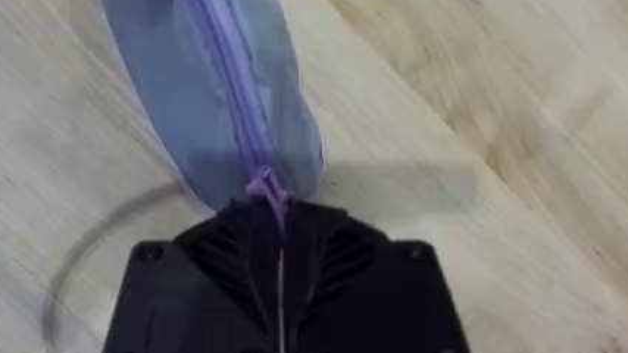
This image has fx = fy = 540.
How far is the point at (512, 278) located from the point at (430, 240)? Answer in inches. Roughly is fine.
about 2 in
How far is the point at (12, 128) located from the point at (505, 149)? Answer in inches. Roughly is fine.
about 11 in
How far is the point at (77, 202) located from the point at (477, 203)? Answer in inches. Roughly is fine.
about 9 in
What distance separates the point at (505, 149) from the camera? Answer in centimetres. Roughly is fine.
about 33 cm
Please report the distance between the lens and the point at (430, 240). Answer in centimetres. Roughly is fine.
about 33 cm
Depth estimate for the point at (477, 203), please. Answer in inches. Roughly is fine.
about 13 in
